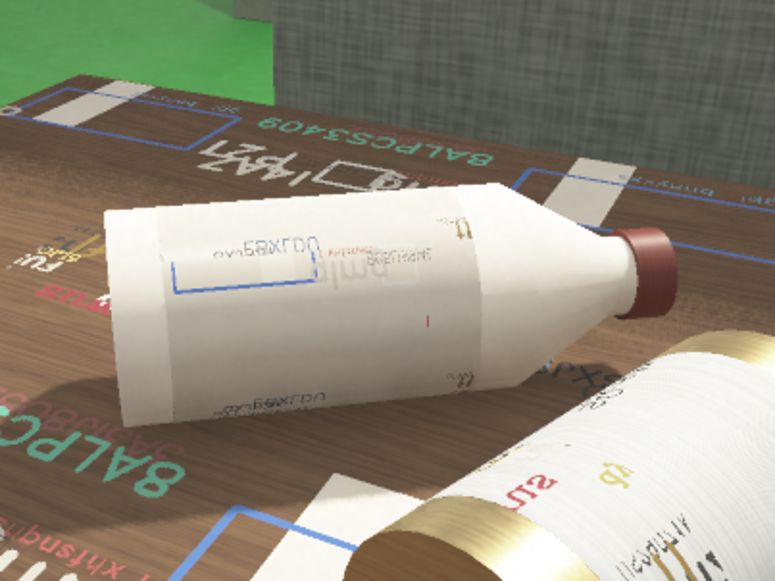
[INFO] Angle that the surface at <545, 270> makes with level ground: 59°
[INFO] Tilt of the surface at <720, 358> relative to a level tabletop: 13°
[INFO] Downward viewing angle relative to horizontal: 28°
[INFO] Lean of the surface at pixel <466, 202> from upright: 83°
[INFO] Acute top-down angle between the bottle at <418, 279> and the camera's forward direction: 75°
